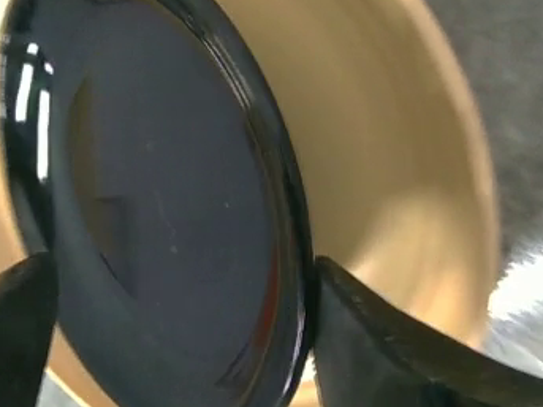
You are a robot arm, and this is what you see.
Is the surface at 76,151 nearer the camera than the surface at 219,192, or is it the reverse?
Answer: the surface at 219,192
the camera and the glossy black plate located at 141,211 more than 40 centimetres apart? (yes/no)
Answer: no
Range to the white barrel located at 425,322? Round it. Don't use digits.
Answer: not in frame
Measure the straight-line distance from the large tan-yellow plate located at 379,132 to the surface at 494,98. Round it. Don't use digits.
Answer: three centimetres
